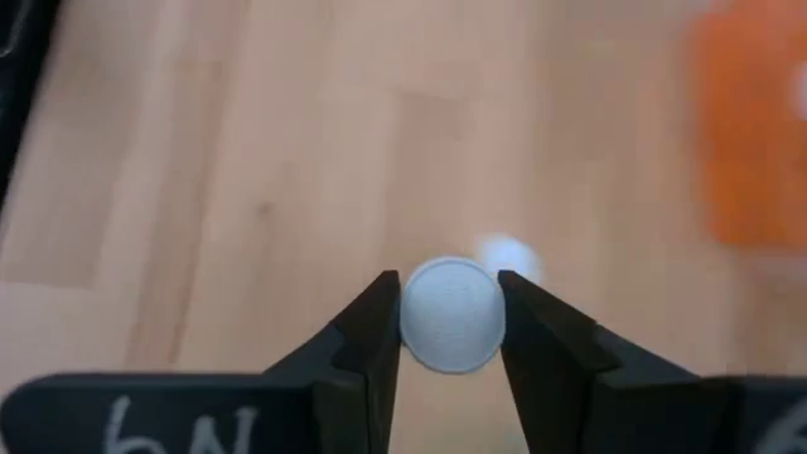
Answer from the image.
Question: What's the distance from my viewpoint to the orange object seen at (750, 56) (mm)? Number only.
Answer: 267

